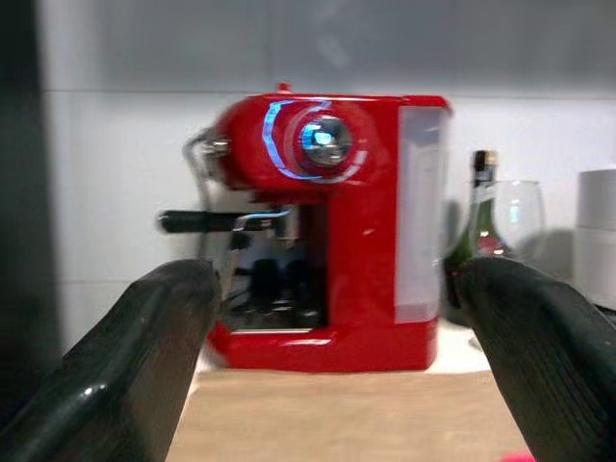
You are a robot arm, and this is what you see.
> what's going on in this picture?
a red coffee machine sits against a white tiled wall, with a green bottle and a glass to its right and dark gripper fingers in the foreground.
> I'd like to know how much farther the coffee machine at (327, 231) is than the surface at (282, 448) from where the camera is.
~12.4 centimeters
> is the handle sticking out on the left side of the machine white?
no, it's black
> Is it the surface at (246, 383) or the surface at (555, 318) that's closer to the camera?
the surface at (555, 318)
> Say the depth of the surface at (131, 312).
~6.7 centimeters
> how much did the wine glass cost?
can't tell from a photo
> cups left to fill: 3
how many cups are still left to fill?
there are 3 cups left to fill.
